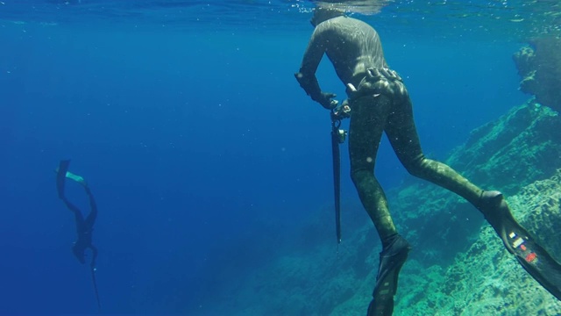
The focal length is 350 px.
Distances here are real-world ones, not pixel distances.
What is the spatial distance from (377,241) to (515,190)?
6513 millimetres

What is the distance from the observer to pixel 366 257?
15.9 metres

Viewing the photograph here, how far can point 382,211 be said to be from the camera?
312cm

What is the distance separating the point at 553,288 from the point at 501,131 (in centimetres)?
1489

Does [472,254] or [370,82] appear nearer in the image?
[370,82]

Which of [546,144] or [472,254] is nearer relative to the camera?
[472,254]

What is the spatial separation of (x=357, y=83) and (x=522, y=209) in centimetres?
649

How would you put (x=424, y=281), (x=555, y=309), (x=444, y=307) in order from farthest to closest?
(x=424, y=281) → (x=444, y=307) → (x=555, y=309)

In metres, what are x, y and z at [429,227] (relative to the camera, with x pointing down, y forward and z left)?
(2.58, 12.95, -5.49)

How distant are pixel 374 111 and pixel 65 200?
50.6 feet

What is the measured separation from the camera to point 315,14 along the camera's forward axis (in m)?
5.72

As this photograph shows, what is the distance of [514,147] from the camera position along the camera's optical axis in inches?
510

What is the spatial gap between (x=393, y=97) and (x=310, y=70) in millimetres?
1190

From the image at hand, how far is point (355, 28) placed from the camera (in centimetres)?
428

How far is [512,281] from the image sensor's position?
21.5 ft

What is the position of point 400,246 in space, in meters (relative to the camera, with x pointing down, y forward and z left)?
(0.71, 2.82, -0.96)

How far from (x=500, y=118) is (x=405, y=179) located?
7.38 meters

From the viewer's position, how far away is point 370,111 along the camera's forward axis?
11.3 ft

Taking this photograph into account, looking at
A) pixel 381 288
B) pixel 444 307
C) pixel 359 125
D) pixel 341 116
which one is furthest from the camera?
pixel 444 307

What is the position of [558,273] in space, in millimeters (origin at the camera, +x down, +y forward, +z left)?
(1067, 3246, -2577)

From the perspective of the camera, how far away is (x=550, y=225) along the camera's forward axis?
6762 mm

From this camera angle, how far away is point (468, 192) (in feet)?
12.0
